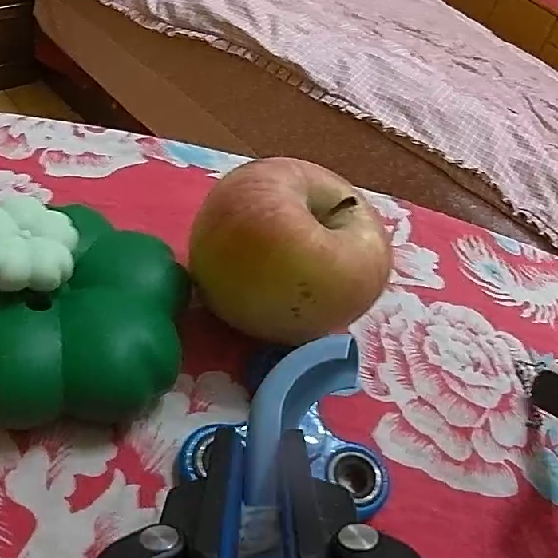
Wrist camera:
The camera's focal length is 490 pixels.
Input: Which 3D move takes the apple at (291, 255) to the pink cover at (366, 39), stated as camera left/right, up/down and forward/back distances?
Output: 177 mm to the right; 487 mm up; 627 mm forward
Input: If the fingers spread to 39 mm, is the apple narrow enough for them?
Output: no
